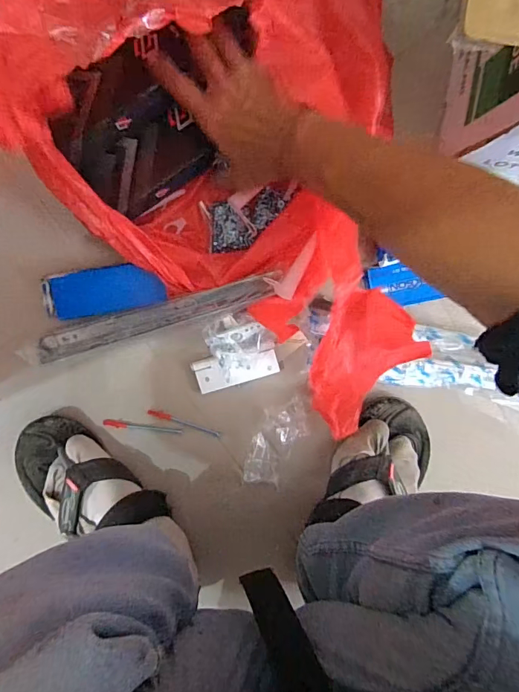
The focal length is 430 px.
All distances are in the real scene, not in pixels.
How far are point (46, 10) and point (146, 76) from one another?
0.393 ft

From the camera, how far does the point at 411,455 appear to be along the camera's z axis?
54.5 cm

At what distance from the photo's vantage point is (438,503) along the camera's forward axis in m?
0.35

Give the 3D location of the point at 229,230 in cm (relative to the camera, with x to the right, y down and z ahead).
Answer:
(-3.6, -13.6, 49.2)

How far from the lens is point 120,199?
1.433 feet

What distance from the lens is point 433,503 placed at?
357 mm

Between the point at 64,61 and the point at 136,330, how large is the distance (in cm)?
27.3

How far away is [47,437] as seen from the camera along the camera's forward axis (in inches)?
20.10

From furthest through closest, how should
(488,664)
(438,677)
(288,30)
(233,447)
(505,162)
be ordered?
(233,447), (505,162), (288,30), (438,677), (488,664)

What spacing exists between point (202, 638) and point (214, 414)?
0.809ft

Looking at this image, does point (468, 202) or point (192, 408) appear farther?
point (192, 408)

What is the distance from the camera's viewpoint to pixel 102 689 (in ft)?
0.61

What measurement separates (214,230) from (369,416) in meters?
0.29

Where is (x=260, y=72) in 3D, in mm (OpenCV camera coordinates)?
(0, -231, 353)

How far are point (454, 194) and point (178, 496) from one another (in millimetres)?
467

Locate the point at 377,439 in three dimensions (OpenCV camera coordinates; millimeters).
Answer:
(140, 112, 526)

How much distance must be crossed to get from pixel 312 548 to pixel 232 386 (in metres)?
0.20

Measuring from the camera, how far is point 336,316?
1.361ft

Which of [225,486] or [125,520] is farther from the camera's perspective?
[225,486]

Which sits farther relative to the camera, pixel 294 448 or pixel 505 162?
pixel 294 448

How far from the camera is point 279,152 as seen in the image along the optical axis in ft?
1.19

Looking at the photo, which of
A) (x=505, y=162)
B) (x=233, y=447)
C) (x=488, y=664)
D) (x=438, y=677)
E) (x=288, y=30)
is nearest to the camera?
(x=488, y=664)

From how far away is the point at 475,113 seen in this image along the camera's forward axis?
1.412 ft
